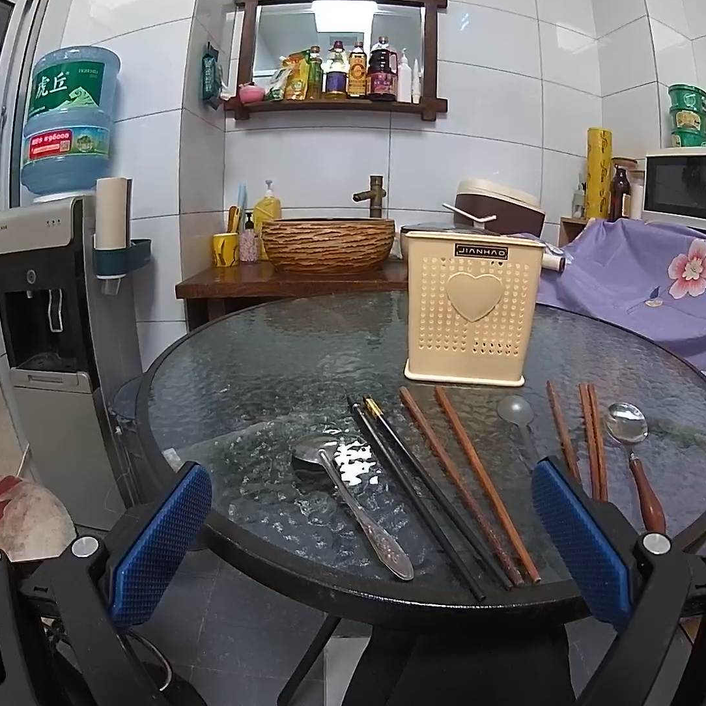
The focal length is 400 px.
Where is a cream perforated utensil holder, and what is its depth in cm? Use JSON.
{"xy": [472, 286], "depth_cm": 39.2}
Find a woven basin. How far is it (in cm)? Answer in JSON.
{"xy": [320, 245], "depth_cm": 98.3}
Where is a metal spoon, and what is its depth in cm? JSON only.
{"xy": [316, 448], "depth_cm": 29.9}
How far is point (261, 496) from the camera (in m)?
0.253
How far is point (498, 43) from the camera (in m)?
1.167
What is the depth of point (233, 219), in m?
1.281
